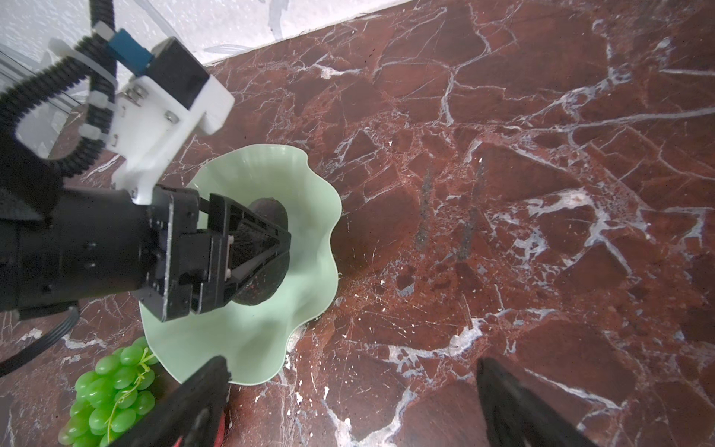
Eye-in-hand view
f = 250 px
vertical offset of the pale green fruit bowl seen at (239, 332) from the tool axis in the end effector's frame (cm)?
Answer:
12.4cm down
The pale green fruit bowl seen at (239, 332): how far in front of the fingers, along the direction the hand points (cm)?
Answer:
12.6cm
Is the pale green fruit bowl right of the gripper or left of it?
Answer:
Left
